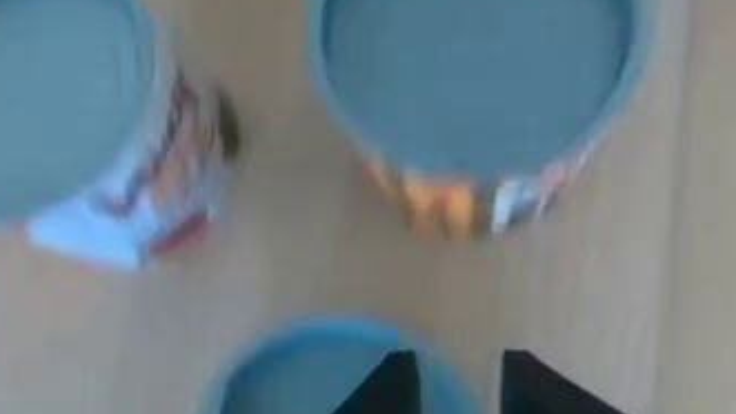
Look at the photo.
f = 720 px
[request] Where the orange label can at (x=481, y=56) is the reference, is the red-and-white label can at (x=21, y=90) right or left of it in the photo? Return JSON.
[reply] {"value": "left"}
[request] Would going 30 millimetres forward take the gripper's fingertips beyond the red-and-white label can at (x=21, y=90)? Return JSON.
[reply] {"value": false}
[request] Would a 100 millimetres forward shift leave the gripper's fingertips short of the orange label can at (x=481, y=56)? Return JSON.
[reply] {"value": false}
